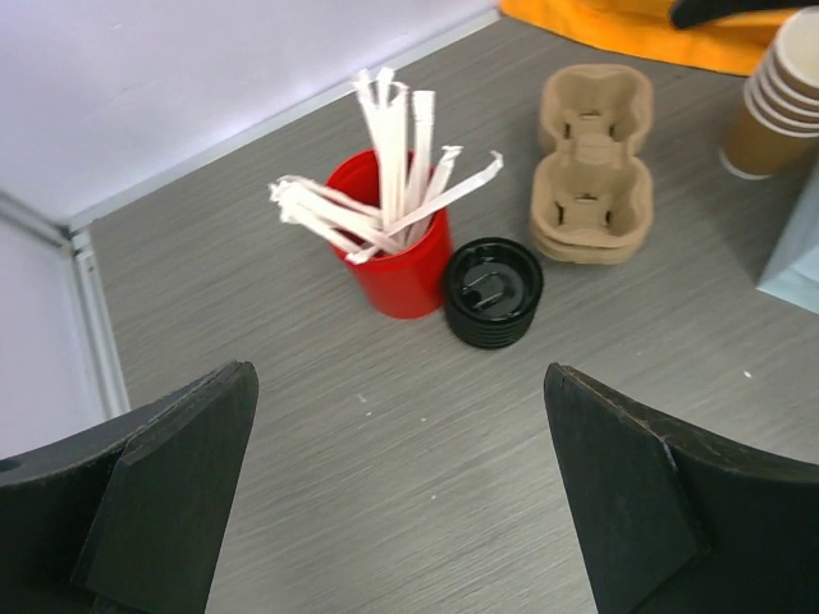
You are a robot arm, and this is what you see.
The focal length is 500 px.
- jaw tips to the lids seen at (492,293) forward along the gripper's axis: 227 mm
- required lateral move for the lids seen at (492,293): right
